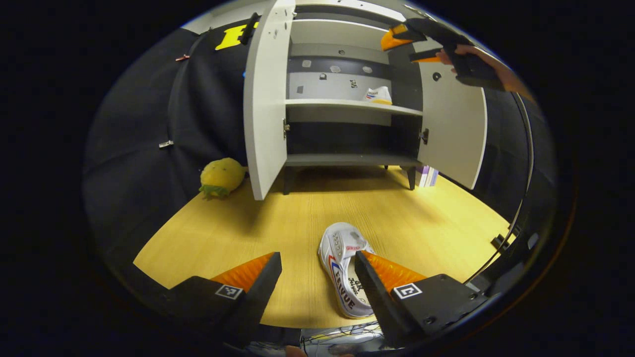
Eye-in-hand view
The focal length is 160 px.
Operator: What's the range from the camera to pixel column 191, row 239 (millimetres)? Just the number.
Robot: 261
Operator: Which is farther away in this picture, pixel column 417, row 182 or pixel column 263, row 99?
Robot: pixel column 417, row 182
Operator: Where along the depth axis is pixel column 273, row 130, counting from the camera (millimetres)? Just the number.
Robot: 296
